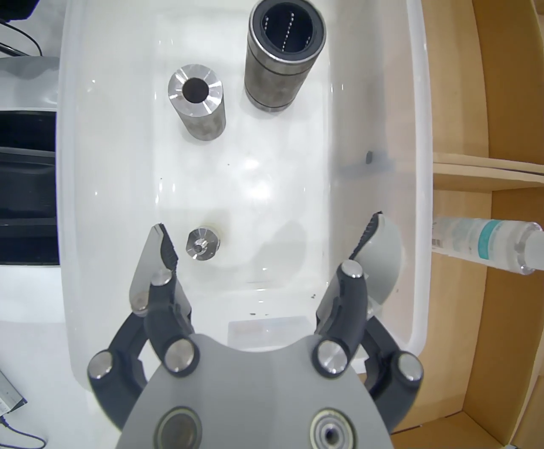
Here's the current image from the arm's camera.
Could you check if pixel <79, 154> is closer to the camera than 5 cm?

No.

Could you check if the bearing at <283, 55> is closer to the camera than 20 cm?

Yes.

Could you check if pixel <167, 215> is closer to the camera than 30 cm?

Yes.

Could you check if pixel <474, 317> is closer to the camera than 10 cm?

No.

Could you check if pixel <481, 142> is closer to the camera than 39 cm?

Yes.

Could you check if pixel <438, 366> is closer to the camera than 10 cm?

No.

